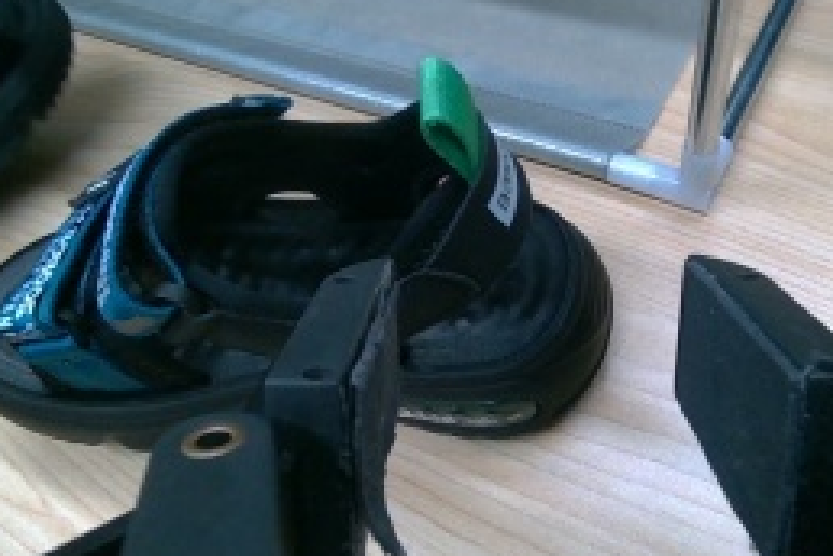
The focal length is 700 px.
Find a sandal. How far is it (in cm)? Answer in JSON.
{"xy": [130, 321], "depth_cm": 15.2}
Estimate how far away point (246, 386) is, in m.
0.20
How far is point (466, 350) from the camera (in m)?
0.19
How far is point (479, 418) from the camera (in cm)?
19.1
